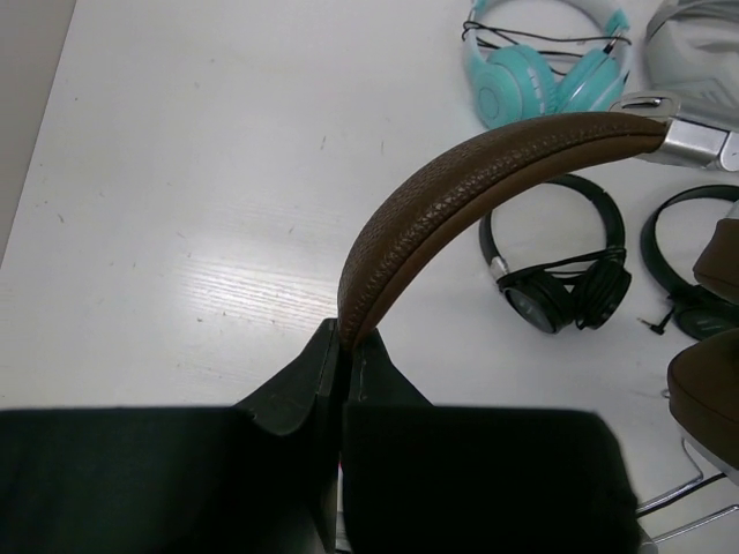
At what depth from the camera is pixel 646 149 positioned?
0.363ft

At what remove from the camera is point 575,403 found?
1.529 ft

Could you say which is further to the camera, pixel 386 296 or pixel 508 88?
pixel 508 88

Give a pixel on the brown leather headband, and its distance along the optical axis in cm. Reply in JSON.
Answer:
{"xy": [462, 191], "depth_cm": 10.8}

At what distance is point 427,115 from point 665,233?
29.0 cm

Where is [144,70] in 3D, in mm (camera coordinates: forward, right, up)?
(493, -247, 231)

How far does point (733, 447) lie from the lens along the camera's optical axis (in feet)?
0.524

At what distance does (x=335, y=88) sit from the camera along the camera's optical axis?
1.637ft

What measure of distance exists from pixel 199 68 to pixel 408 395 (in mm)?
521

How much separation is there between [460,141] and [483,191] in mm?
417

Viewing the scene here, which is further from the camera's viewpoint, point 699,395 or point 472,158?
point 699,395

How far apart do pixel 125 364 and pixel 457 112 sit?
44.1 cm

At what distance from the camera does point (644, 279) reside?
0.484 metres

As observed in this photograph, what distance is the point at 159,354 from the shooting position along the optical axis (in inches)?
18.01

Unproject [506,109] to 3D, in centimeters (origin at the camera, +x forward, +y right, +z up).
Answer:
(44.5, 13.5, 17.0)

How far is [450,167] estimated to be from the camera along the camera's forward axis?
11.3cm

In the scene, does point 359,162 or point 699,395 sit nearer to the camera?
point 699,395

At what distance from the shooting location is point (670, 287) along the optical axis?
0.454 metres
